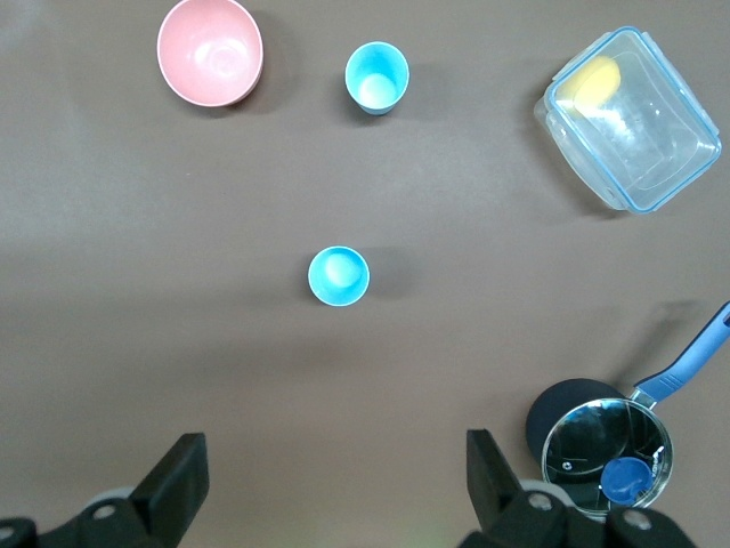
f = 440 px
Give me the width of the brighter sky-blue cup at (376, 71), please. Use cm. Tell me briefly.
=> About 8.0 centimetres, judging by the image.
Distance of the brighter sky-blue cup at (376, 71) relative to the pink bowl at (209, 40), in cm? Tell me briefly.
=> I'd say 23.0 centimetres.
